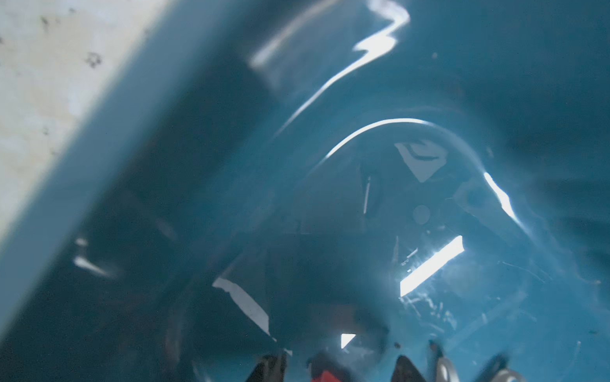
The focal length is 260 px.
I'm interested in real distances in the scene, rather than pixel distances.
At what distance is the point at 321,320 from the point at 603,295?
0.106 meters

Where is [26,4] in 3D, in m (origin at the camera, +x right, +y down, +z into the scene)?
(-0.081, -0.050, 0.089)

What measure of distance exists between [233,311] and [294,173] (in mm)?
54

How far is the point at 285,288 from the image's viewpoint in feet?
0.314

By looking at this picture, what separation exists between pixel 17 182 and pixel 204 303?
72 mm

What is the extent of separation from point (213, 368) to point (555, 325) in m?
0.134

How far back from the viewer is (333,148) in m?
0.087

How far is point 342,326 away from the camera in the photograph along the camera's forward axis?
0.096 meters

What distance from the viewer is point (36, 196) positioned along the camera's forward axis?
9.8 centimetres

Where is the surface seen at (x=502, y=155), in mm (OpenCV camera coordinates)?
(63, -10, 80)

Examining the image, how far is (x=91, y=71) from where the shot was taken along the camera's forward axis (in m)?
0.090

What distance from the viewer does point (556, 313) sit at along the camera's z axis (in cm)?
8.9

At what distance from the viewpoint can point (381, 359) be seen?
0.097 m

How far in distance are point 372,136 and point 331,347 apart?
0.247 ft

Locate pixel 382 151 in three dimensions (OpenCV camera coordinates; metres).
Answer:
(0.026, -0.012, 0.084)

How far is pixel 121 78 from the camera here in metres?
0.090

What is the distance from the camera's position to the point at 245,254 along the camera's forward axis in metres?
0.095

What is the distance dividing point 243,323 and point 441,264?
76mm
